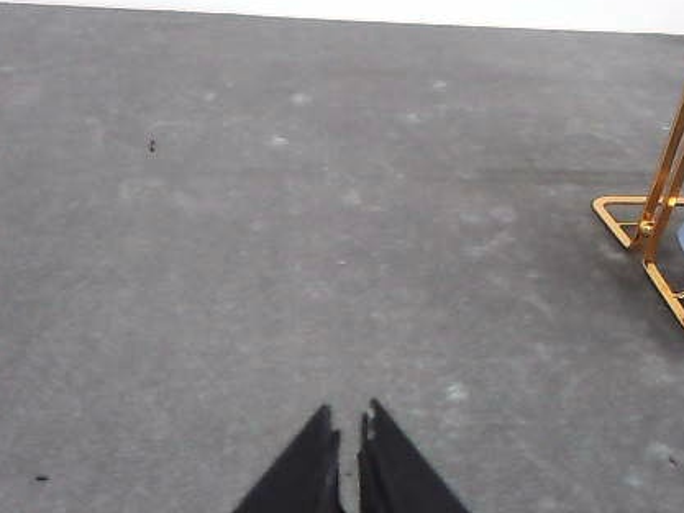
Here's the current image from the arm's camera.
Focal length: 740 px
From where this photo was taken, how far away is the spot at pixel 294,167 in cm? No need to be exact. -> Roughly 44 cm
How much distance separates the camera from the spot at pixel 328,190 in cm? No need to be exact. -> Roughly 42 cm
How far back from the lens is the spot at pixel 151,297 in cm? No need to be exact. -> Roughly 33 cm
